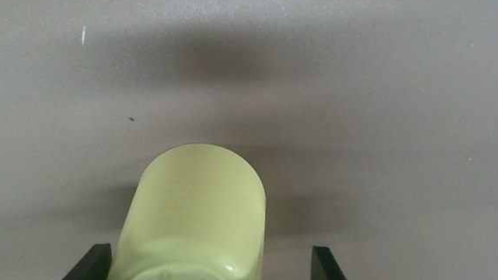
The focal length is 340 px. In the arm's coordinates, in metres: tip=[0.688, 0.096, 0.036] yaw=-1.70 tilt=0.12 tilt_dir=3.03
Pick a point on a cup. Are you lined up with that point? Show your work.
Cup: pixel (196, 243)
Spot straight below the gripper: (215, 254)
Offset right in the image ≈ -0.004 m
Offset up in the image ≈ 0.030 m
Image right, in the arm's axes = (cos(yaw), sin(yaw)) = (cos(-1.70), sin(-1.70)) = (-0.129, -0.992)
Image up, in the arm's axes = (-sin(yaw), cos(yaw)) = (0.992, -0.129)
Move = offset right × image right + offset up × image up = -0.004 × (-0.129, -0.992) + 0.030 × (0.992, -0.129) = (0.030, 0.000) m
Goal = tip + move = (0.688, 0.096) + (0.030, 0.000) = (0.718, 0.096) m
Distance to move = √(0.030² + 0.000²) = 0.030 m
Lined up (within 0.02 m)? 0.030 ≥ 0.02, so no
